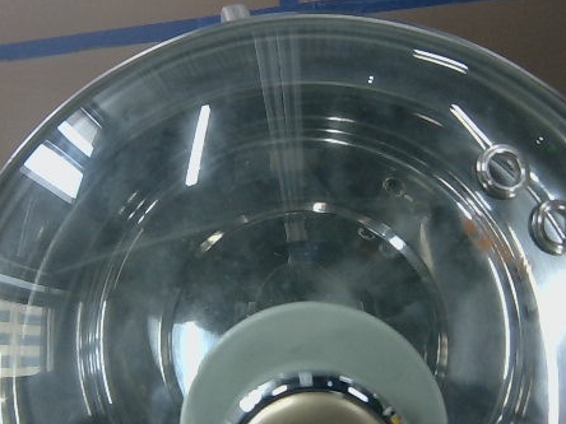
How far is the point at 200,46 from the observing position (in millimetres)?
203

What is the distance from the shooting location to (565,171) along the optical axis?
0.619 ft

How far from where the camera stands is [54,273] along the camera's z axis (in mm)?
221

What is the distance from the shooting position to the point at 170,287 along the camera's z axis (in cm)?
25.5

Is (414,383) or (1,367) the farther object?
(1,367)

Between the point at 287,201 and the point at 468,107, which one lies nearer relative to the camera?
the point at 468,107

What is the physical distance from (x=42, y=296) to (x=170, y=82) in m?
0.09

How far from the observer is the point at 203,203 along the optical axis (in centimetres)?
24.7

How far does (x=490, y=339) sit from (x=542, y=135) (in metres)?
0.09

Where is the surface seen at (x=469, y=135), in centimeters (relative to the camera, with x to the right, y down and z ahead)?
(6.4, -2.6, 20.5)

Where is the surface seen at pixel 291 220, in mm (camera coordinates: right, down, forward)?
(4, 4, 258)

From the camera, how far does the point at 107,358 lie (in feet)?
0.81

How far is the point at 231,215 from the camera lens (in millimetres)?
252

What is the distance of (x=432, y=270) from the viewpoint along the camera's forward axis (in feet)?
0.82

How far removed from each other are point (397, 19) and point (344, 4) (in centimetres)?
2.9

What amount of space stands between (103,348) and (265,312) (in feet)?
0.38

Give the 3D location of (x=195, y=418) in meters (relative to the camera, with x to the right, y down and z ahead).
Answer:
(-0.023, 0.054, 0.152)

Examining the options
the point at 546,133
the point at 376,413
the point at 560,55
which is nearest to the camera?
the point at 376,413

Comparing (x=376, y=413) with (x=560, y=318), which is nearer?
(x=376, y=413)

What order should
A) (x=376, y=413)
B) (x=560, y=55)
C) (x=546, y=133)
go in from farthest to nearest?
(x=560, y=55) > (x=546, y=133) > (x=376, y=413)

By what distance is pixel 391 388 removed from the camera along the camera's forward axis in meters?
0.15

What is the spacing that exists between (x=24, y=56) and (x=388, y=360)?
267 mm
